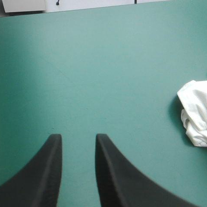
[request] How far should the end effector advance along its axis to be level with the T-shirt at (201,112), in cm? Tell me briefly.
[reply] Looks like 29 centimeters.
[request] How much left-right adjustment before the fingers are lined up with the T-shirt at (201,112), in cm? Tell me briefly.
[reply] Looks like 25 centimeters to the right.
